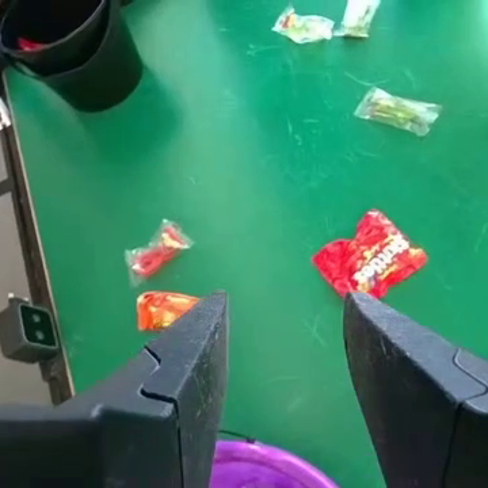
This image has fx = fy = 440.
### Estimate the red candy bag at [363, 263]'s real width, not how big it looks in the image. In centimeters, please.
5.3 centimeters

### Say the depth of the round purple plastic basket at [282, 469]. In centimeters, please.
22.9 centimeters

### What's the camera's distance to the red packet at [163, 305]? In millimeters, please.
412 millimeters

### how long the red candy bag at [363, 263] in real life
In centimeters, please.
7.8 centimeters

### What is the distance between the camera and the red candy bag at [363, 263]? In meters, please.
0.389 meters

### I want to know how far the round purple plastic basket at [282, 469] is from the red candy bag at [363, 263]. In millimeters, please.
206 millimeters

